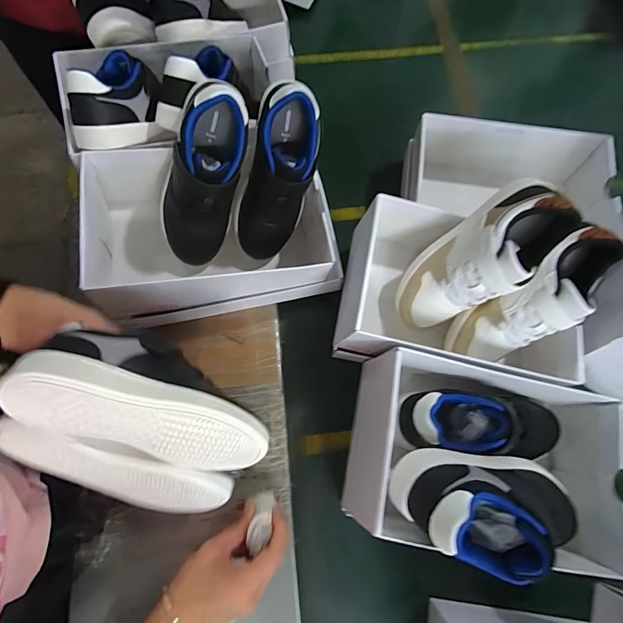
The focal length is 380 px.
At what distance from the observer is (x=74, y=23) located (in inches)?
23.48

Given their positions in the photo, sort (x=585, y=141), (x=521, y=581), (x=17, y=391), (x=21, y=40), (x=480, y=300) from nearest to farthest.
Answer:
(x=17, y=391), (x=521, y=581), (x=480, y=300), (x=585, y=141), (x=21, y=40)

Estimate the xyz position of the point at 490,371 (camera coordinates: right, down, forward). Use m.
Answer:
(0.204, 0.067, 0.431)

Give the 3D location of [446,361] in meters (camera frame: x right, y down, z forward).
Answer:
(0.150, 0.055, 0.422)

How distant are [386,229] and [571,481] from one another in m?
0.404

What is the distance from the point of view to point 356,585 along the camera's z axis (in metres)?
0.517

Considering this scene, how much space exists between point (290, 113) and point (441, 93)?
43.2cm

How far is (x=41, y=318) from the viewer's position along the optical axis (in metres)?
0.375

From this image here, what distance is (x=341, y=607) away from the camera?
517 mm

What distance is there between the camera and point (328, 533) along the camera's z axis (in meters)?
0.519

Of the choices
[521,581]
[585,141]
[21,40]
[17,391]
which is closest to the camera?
[17,391]

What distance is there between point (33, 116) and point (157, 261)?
169.4 centimetres

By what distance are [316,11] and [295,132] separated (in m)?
0.572

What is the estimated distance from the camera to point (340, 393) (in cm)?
56.2

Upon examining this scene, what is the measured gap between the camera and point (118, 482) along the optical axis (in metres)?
0.375

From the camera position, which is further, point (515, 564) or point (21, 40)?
point (21, 40)

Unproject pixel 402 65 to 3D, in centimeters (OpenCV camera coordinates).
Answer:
(18.8, -50.5, 74.8)

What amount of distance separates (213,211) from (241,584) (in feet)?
1.294

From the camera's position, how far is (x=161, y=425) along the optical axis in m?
0.321

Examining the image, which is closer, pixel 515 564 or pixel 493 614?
pixel 515 564

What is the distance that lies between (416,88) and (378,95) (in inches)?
3.24

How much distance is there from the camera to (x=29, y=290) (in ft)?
1.216

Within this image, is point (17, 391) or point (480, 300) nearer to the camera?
point (17, 391)
